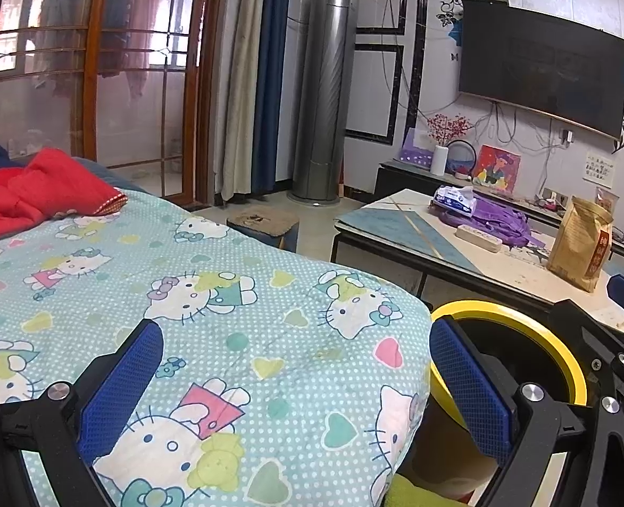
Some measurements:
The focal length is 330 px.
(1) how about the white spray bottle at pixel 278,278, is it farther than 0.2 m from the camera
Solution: I don't see any white spray bottle in this image.
(2) For this image, determine the depth of the point at 493,99. Roughly is fine.
Solution: Close to 1.78 m.
(3) I want to know how far the point at 101,162 is from the bed at pixel 197,301. Roughly is fine.
Solution: The distance is about 1.81 m.
(4) Estimate how far from the lens the point at 498,240 is. Roughly is fine.
Solution: Depth: 0.95 m.
